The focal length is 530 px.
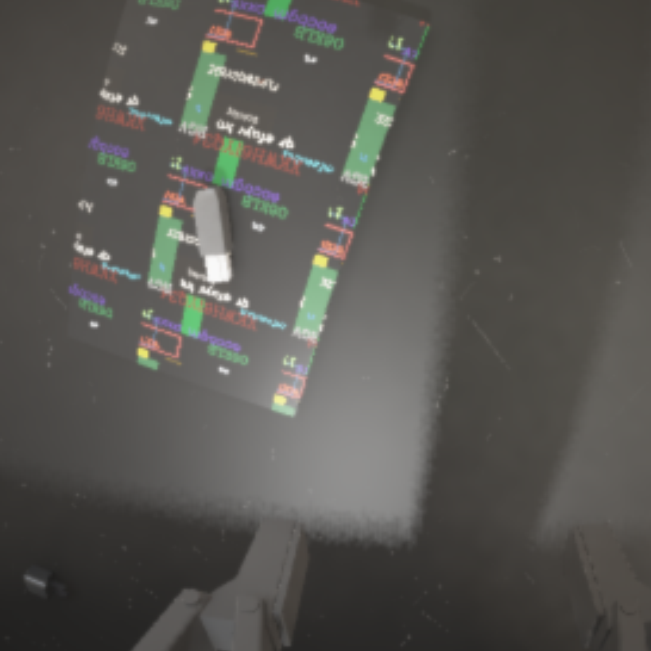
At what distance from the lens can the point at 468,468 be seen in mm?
339

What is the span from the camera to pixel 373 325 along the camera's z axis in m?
0.307

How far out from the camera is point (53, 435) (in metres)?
0.383

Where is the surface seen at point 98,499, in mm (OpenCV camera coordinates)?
(-196, 143, 404)

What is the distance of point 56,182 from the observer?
0.300 m

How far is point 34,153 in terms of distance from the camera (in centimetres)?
29.4

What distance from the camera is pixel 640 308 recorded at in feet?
0.911

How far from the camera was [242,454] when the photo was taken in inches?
14.16

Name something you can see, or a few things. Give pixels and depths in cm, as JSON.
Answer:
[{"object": "book", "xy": [249, 129], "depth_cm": 26.3}, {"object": "plug", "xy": [213, 232], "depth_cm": 27.4}]

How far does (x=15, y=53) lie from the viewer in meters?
0.269
